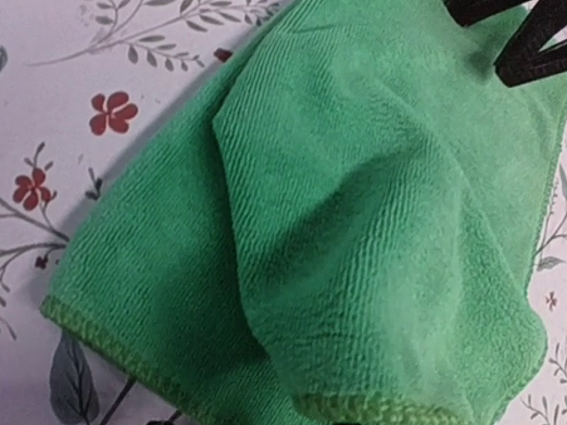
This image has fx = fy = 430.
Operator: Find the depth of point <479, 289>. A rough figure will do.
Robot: 134 mm from the camera.
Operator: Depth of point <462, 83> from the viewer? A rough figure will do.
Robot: About 178 mm from the camera.
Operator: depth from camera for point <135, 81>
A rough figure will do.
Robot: About 135 mm from the camera.
